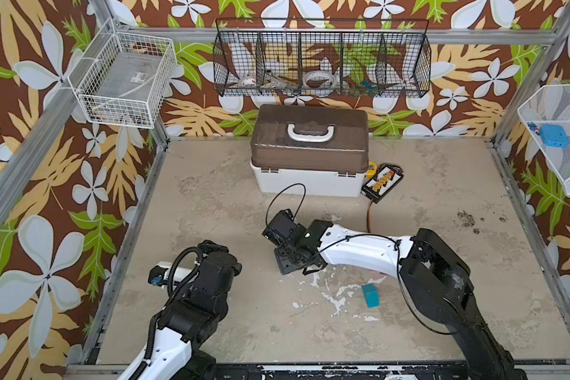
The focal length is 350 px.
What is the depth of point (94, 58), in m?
0.830
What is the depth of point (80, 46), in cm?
82.0
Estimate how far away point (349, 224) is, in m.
1.014
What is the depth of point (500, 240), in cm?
99.0
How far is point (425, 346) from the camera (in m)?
0.812
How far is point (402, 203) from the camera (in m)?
1.069
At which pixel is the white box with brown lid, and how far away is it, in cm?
(295, 149), 90.8 cm
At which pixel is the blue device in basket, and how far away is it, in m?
(553, 135), 0.874 m
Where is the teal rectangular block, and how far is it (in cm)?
(371, 294), 87.8 cm
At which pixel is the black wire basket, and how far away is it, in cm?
(260, 56), 98.0 cm
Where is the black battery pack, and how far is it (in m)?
(388, 176), 1.107 m
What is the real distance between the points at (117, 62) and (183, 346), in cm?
73.8
